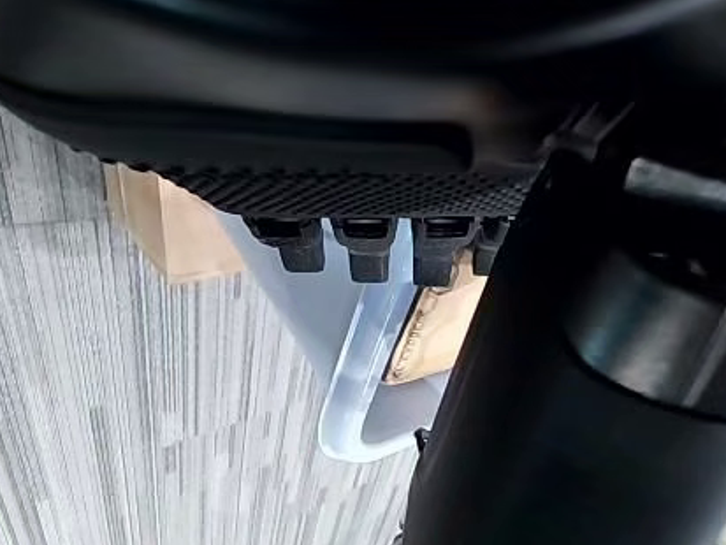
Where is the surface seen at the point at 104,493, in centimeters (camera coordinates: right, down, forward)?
(-43.2, 37.2, 90.4)

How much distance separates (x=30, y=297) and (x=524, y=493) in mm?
772

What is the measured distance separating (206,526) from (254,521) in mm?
126

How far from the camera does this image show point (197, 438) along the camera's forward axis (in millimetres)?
954

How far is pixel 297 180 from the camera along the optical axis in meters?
0.078

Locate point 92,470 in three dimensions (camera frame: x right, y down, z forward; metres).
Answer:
(-0.435, 0.320, 0.873)

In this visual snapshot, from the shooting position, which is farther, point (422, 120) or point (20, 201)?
point (20, 201)

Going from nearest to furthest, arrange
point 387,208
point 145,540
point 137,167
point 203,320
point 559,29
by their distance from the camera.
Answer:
point 559,29 < point 137,167 < point 387,208 < point 203,320 < point 145,540

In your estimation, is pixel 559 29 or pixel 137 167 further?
pixel 137 167

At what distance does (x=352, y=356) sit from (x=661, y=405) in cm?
26.9

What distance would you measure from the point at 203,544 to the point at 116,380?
19.40 inches

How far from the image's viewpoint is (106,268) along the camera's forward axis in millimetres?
728

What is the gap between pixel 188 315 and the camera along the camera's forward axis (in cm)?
83.2

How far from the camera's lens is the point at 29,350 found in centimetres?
72.9

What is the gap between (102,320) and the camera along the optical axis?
0.765 metres

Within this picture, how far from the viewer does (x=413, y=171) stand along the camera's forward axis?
0.064 m

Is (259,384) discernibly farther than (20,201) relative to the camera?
Yes

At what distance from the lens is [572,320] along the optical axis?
4.7 centimetres

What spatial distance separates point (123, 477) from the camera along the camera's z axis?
908 mm

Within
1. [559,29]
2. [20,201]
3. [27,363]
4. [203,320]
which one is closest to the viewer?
[559,29]

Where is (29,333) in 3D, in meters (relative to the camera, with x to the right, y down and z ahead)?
(-0.426, 0.080, 0.716)

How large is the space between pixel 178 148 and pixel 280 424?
3.460ft
